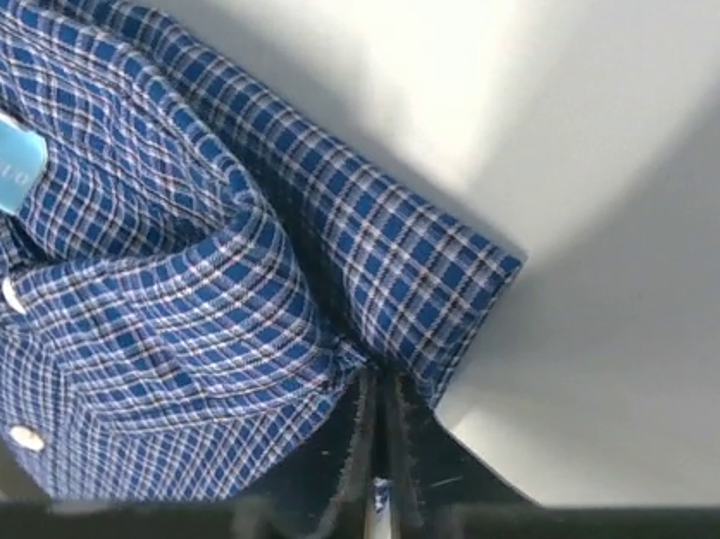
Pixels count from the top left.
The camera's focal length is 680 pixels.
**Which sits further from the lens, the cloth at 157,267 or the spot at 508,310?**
the cloth at 157,267

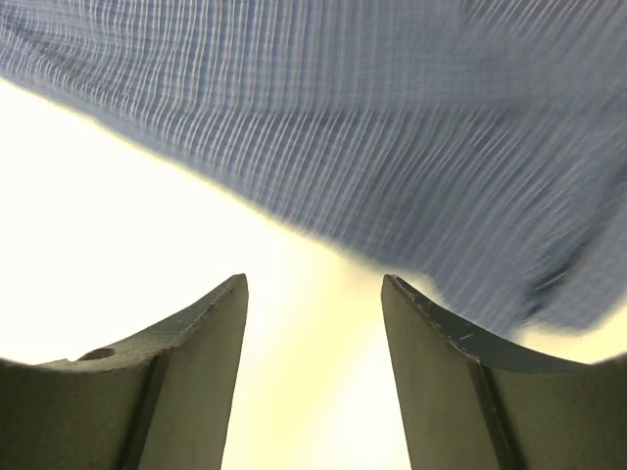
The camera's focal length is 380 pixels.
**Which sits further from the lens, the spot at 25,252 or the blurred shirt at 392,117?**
the spot at 25,252

